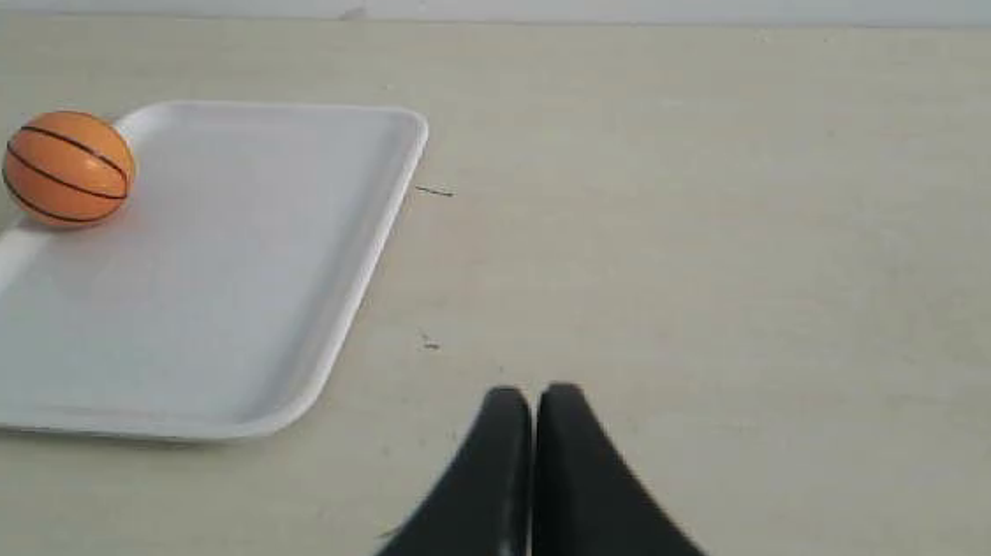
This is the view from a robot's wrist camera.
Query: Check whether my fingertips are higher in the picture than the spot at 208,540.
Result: Yes.
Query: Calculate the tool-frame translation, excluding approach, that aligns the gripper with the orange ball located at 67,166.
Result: In the tool frame, pointing the fingers straight at the orange ball located at 67,166 calls for a shift of 23.4 cm to the left and 5.8 cm down.
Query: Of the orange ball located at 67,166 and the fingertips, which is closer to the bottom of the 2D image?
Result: The fingertips are closer to the bottom edge than the orange ball located at 67,166.
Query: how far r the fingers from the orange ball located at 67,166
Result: The fingertips are 40.3 cm from the orange ball located at 67,166.
